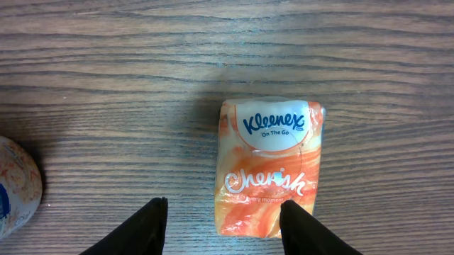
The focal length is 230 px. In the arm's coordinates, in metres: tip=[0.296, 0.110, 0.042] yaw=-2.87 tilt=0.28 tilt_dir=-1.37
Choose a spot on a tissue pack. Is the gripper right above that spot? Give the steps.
Tissue pack: at (273, 166)
Going straight down, the gripper lands at: (223, 186)
Gap right in the picture: about 0.025 m
Gap up in the picture: about 0.011 m
Picture right, in the arm's axes = (cos(yaw), sin(yaw)) = (cos(-2.87), sin(-2.87)) = (-0.963, -0.268)
Picture up, in the arm's axes = (-sin(yaw), cos(yaw)) = (0.268, -0.963)
Move = gap right * picture right + gap up * picture up = 0.025 * (-0.963, -0.268) + 0.011 * (0.268, -0.963) = (-0.021, -0.017) m
New position = tip + move = (0.296, 0.110) + (-0.021, -0.017) = (0.275, 0.093) m
Distance to move = sqrt((-0.021)^2 + (-0.017)^2) = 0.027 m
Lined up (within 0.02 m)? 0.027 >= 0.02, so no
